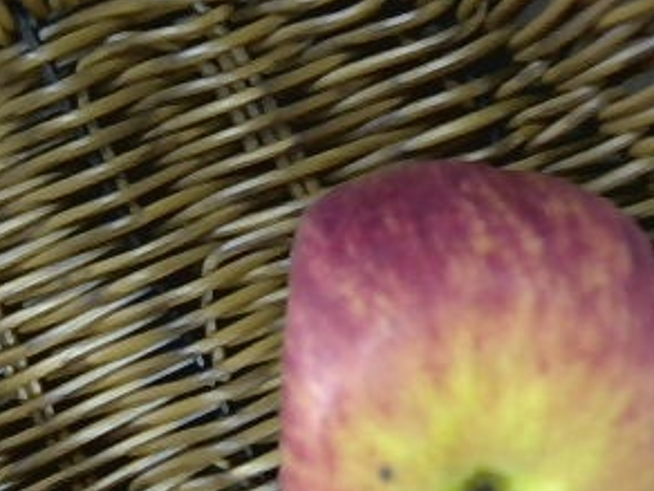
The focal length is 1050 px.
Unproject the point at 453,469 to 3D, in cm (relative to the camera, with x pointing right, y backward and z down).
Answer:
(1.6, -13.5, 2.9)

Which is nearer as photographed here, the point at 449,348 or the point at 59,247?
the point at 449,348

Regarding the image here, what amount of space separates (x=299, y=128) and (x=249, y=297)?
1.35 inches

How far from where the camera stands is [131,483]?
0.217 metres

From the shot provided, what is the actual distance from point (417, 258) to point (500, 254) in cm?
1.1

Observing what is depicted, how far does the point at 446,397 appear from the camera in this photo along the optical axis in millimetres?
133

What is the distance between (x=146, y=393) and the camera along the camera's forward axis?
0.688 feet

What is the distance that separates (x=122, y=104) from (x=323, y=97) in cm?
3.7

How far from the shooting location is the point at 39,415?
0.212 meters

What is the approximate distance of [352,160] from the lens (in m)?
0.193

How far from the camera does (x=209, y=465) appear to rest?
21.7 centimetres

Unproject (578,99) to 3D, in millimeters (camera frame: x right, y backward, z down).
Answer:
(45, -185, -26)

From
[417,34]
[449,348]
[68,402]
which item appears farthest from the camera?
[68,402]

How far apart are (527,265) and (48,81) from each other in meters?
0.100

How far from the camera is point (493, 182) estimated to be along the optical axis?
0.147 m

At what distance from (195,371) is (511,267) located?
9.2cm

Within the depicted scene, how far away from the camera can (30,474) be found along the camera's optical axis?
0.218 m

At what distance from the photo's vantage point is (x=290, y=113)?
0.191 m

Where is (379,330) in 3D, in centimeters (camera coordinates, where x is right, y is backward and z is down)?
(0.7, -13.5, 1.1)

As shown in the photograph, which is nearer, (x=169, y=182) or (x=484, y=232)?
(x=484, y=232)

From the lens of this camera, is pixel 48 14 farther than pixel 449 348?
Yes

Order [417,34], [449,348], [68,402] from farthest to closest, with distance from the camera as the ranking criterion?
[68,402]
[417,34]
[449,348]

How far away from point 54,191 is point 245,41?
4.5cm
